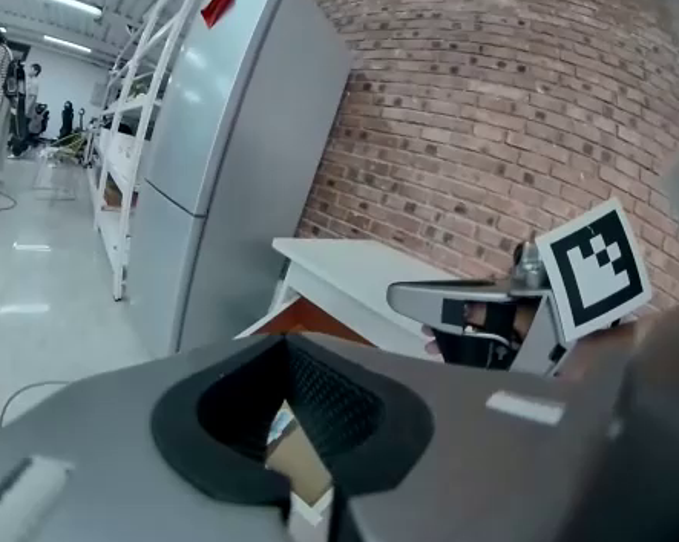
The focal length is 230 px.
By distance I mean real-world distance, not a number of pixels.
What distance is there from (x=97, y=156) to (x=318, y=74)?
9.051 ft

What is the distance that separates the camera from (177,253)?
0.586 meters

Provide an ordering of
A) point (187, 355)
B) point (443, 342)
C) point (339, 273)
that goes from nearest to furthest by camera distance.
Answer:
point (187, 355)
point (443, 342)
point (339, 273)

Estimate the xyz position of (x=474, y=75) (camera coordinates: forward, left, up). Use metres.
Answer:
(0.670, -0.573, 0.708)

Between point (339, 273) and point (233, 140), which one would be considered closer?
point (339, 273)

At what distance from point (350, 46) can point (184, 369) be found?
137.9 cm

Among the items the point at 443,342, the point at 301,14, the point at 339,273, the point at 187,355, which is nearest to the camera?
the point at 187,355

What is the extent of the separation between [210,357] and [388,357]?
0.068m

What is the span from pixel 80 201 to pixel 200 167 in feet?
8.036

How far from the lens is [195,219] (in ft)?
1.782

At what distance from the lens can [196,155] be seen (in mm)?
496

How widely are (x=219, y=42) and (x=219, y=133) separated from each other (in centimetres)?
33.3

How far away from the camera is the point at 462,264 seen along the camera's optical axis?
826 mm

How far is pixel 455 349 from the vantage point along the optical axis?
0.218 metres

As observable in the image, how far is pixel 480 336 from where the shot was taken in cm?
16.9

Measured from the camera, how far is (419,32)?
70.0 cm

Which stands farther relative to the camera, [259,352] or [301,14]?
[301,14]

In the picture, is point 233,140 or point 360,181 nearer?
point 233,140

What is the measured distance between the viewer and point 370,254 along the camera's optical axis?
0.654 m

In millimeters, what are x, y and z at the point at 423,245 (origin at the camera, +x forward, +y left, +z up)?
(877, -319, 88)

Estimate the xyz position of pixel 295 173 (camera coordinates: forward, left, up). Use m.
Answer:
(0.826, 0.164, 0.375)

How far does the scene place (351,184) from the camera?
960 millimetres

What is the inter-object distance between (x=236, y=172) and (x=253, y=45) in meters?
0.369
